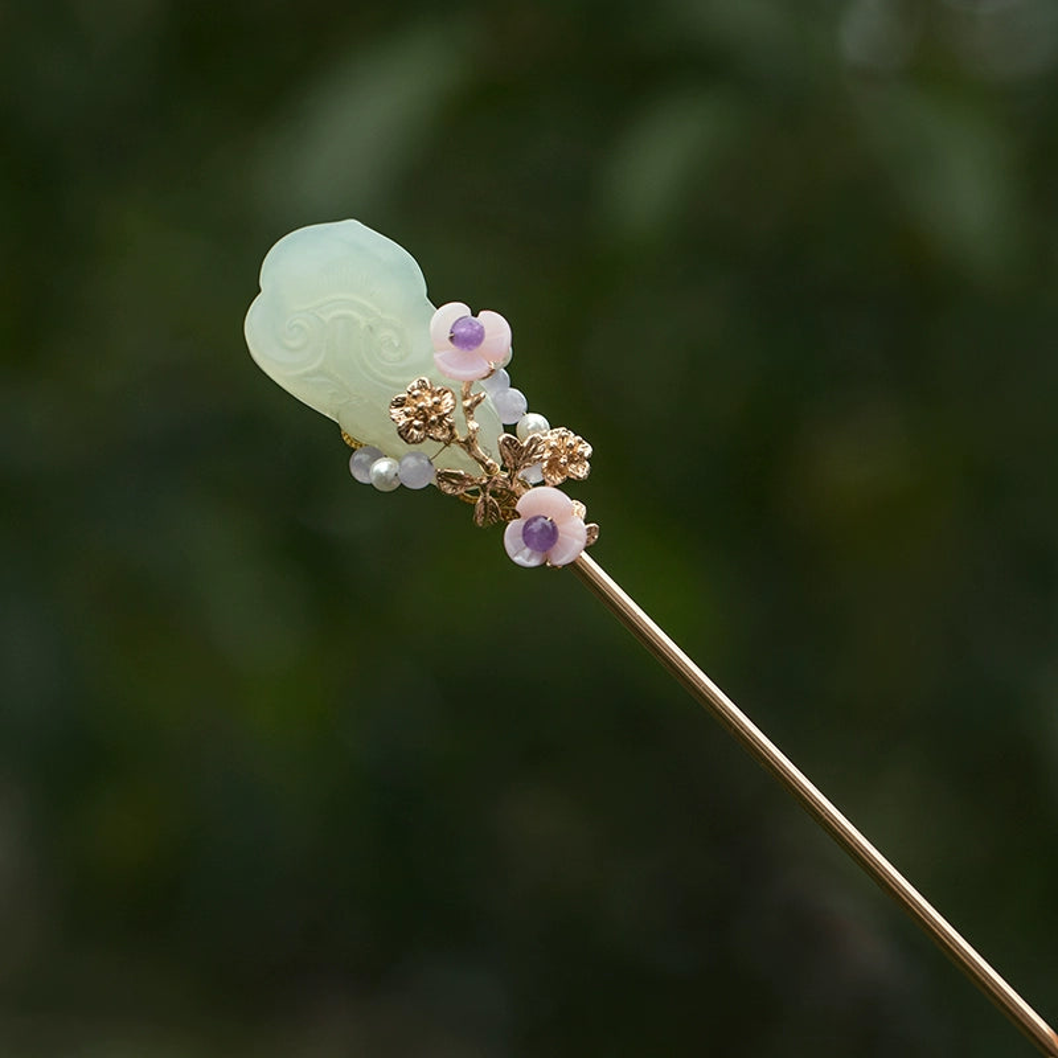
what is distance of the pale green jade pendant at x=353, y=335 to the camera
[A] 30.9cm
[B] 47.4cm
[A]

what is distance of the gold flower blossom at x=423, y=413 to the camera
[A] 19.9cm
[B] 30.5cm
[B]

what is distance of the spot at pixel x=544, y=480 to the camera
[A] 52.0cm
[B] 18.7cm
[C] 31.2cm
[C]

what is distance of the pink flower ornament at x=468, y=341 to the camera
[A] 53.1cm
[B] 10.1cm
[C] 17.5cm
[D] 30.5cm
[D]

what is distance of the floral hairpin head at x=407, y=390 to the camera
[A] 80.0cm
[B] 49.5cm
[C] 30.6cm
[C]

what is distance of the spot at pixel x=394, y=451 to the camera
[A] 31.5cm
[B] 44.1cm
[A]

